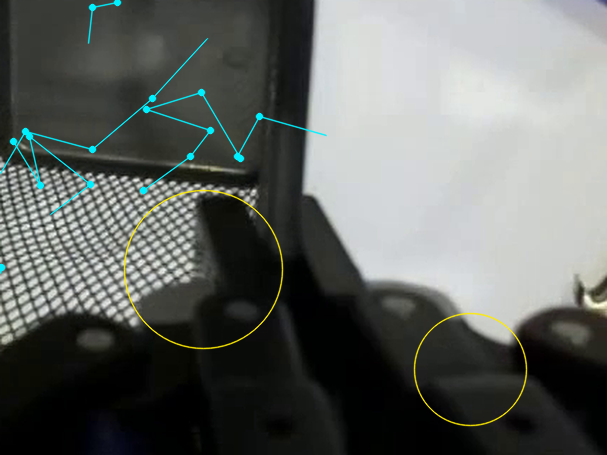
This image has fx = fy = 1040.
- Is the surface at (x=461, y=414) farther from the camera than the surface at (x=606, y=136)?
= Nope.
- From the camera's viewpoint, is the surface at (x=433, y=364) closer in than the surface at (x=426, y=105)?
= Yep.
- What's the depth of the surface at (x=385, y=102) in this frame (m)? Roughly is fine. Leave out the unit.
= 0.34
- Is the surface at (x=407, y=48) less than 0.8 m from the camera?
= Yep.
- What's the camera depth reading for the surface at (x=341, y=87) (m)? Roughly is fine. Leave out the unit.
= 0.33
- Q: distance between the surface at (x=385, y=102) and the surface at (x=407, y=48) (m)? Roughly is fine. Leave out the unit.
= 0.02
